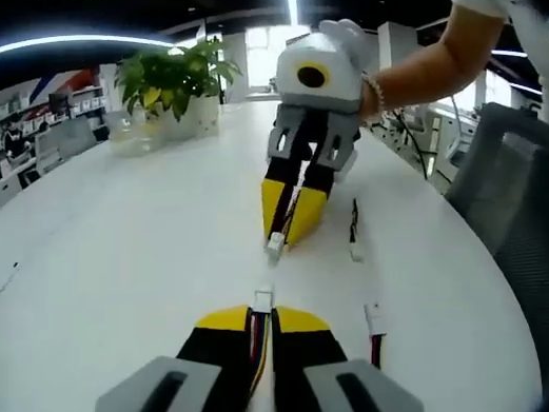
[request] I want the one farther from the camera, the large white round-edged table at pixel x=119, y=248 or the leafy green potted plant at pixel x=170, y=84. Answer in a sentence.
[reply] Depth comparison of the large white round-edged table at pixel x=119, y=248 and the leafy green potted plant at pixel x=170, y=84: the farther is the leafy green potted plant.
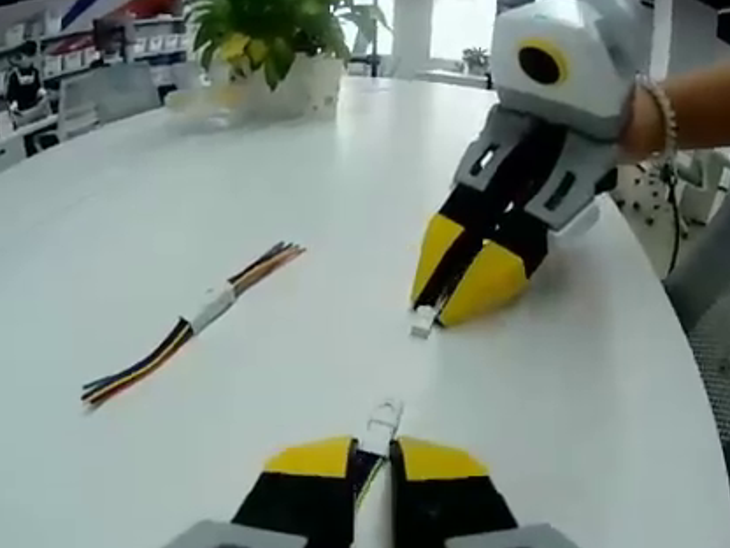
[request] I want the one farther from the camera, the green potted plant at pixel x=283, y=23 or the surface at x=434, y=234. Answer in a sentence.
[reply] Depth comparison of the green potted plant at pixel x=283, y=23 and the surface at x=434, y=234: the farther is the green potted plant at pixel x=283, y=23.
